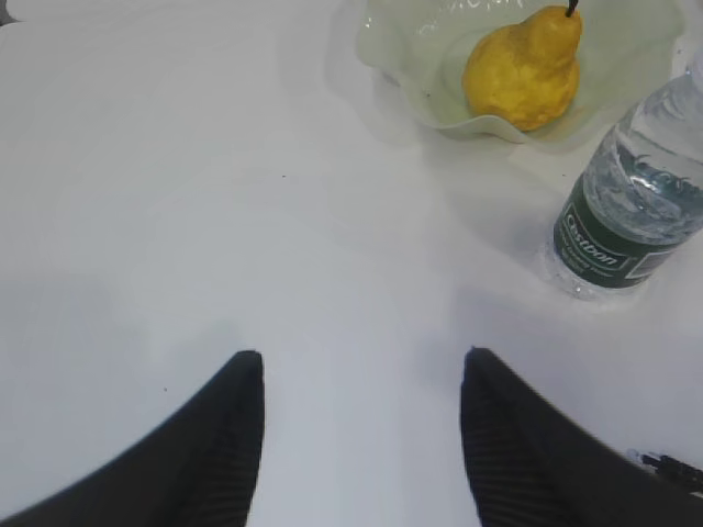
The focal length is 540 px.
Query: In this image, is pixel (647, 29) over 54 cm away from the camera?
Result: No.
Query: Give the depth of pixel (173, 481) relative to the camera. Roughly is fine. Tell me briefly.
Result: Depth: 7 cm.
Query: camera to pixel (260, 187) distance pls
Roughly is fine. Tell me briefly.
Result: Around 38 cm.
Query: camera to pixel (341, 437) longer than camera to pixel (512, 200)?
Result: No.
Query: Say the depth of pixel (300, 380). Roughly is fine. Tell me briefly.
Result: Roughly 32 cm.
